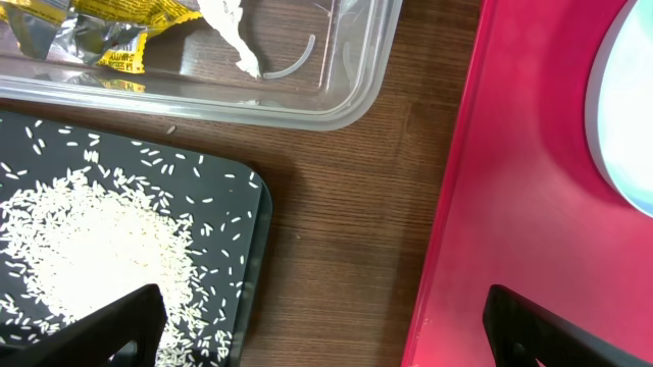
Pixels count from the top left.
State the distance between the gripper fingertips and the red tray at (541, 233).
21.6 cm
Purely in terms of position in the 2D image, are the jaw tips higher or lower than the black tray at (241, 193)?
lower
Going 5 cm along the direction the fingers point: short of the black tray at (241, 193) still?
yep
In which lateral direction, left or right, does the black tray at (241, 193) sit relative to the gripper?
left
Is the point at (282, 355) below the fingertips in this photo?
yep
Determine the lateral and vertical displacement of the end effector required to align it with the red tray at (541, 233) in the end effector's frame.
15.8 cm right, 6.7 cm down
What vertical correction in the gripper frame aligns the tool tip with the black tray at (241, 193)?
2.7 cm down
